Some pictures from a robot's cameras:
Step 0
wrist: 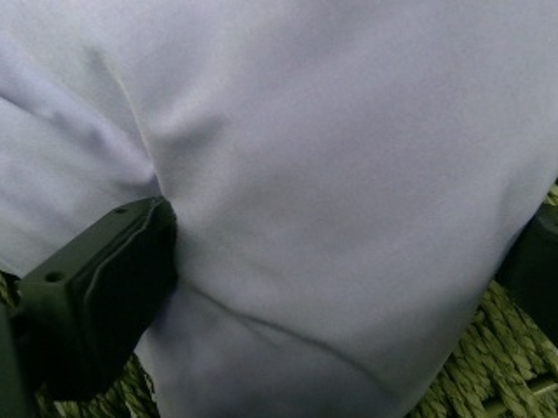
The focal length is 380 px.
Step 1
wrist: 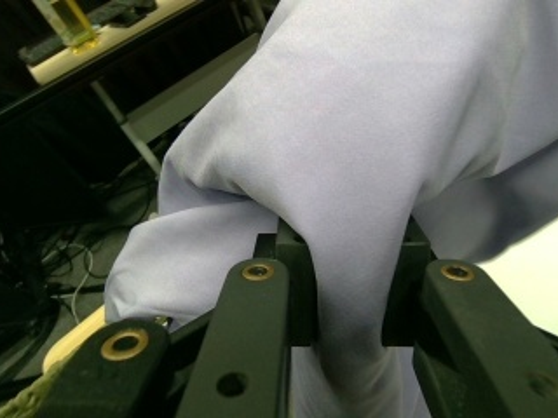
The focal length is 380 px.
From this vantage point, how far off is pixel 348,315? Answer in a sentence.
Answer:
That's 8.2 centimeters.
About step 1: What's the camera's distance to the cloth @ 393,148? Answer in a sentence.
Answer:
It's 7.8 centimeters away.
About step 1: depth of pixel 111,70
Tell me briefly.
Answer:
Looks like 109.5 centimeters.
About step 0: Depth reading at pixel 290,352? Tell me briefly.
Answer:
Roughly 9.1 centimeters from the viewpoint.
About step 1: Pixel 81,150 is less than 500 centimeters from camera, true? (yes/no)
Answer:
Yes.
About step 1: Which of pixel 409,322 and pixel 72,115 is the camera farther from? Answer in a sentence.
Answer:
That's pixel 72,115.
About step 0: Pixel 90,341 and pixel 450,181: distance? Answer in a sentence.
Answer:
The distance is about 7.6 centimeters.
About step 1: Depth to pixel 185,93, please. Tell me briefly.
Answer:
About 166.4 centimeters.
